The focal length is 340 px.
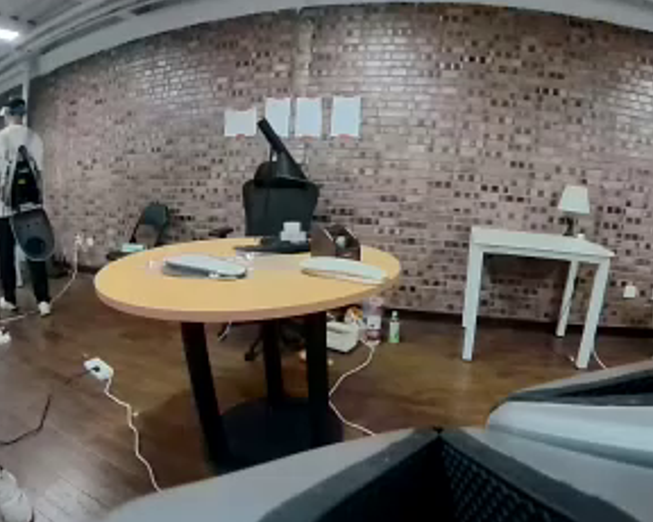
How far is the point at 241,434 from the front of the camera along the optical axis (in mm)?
1422

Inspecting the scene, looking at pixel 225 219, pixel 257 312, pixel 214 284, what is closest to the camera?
pixel 257 312

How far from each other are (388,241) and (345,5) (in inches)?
72.15

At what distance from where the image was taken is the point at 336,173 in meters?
2.55

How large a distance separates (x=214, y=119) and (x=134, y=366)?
77.79 inches

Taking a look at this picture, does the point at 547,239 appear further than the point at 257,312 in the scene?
Yes

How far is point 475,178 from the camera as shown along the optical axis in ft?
7.17

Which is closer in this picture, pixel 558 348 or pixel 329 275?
pixel 329 275

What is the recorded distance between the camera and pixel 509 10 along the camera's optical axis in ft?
6.07

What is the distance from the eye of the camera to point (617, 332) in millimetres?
1942

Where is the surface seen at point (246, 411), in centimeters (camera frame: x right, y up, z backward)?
(-39.7, -69.2, -157.4)

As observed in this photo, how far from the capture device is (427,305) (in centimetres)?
248.1

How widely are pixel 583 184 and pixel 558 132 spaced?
0.42 m

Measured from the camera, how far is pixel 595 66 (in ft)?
5.57

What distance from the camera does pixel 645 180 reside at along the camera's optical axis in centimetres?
170.2

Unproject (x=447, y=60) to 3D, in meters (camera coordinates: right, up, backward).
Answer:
(0.774, 1.428, -2.092)

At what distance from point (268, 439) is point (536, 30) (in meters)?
2.92

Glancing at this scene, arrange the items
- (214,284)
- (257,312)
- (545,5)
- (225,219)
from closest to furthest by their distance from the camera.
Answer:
(257,312)
(214,284)
(545,5)
(225,219)

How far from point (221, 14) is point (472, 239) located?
2785 millimetres

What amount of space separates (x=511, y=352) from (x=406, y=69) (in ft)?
6.91

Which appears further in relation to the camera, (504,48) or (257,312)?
(504,48)

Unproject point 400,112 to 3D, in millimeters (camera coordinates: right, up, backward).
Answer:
(482, 1064, -2290)

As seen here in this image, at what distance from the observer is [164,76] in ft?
9.71
